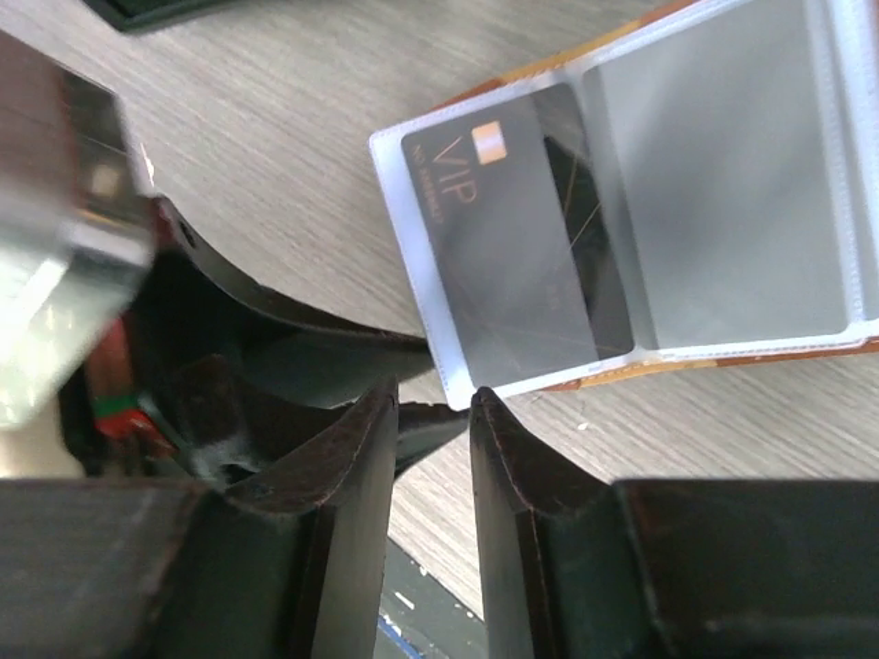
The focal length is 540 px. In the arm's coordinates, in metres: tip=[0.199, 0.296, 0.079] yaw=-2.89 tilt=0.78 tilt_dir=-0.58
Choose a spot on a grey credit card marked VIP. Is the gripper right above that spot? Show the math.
Grey credit card marked VIP: pixel (481, 172)
Going straight down, the gripper lands at: (492, 355)
Offset right in the image: about -0.010 m
Offset up in the image: about 0.057 m
Image right, in the arm's axes = (cos(yaw), sin(yaw)) = (cos(-2.89), sin(-2.89)) = (-0.969, -0.249)
Image up, in the arm's axes = (-sin(yaw), cos(yaw)) = (0.249, -0.969)
Move = offset right * image right + offset up * image up = -0.010 * (-0.969, -0.249) + 0.057 * (0.249, -0.969) = (0.024, -0.053) m
Target = tip + move = (0.199, 0.296) + (0.024, -0.053) = (0.223, 0.243) m
Distance to move = sqrt(0.024^2 + (-0.053)^2) = 0.058 m
Lined up (within 0.02 m)? 0.058 >= 0.02, so no
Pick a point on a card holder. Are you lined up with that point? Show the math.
Card holder: pixel (648, 202)
Going straight down, the gripper lands at: (492, 355)
Offset right in the image: about 0.036 m
Offset up in the image: about 0.049 m
Image right, in the arm's axes = (cos(yaw), sin(yaw)) = (cos(-2.89), sin(-2.89)) = (-0.969, -0.249)
Image up, in the arm's axes = (-sin(yaw), cos(yaw)) = (0.249, -0.969)
Move = offset right * image right + offset up * image up = 0.036 * (-0.969, -0.249) + 0.049 * (0.249, -0.969) = (-0.023, -0.056) m
Target = tip + move = (0.199, 0.296) + (-0.023, -0.056) = (0.176, 0.240) m
Distance to move = sqrt((-0.023)^2 + (-0.056)^2) = 0.061 m
Lined up (within 0.02 m)? 0.061 >= 0.02, so no
